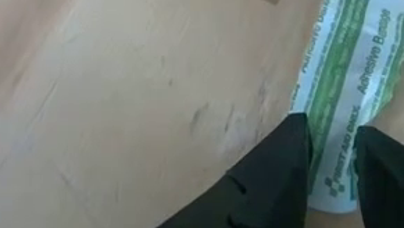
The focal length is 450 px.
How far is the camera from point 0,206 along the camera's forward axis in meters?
0.11

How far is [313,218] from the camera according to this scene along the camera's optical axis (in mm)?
107

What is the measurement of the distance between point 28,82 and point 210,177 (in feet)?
0.16

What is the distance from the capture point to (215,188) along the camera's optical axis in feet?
0.25

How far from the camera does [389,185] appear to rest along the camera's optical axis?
77 millimetres

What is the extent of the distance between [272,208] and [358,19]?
62mm

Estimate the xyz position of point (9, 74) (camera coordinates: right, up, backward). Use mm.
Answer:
(-44, 10, -112)

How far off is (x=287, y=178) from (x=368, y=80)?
0.135 ft

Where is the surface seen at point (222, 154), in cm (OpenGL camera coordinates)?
(0.6, -1.0, -11.3)

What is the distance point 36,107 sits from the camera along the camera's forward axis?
0.11m

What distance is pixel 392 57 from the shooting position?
10.7cm

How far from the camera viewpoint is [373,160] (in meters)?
0.08

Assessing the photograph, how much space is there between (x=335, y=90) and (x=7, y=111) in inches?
3.00

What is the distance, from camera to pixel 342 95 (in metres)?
0.11

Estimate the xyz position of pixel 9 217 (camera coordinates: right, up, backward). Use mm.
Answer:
(-42, -22, -111)

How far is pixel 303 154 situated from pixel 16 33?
0.07 m

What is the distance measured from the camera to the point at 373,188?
0.281ft
